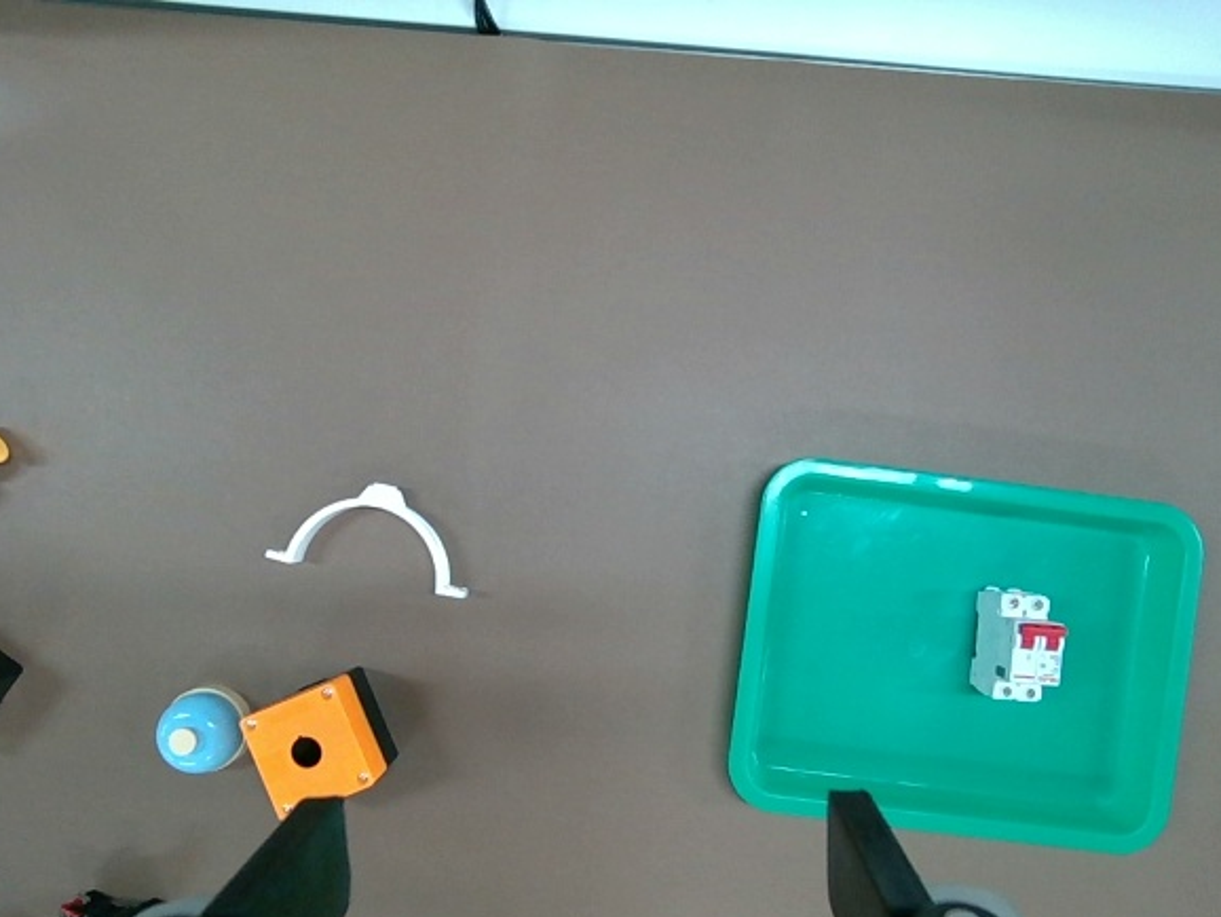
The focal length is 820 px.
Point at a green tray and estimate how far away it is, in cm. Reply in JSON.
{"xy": [873, 558], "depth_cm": 62.7}
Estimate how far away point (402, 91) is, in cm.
62.0
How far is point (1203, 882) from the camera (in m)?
0.631
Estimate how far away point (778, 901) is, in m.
0.630
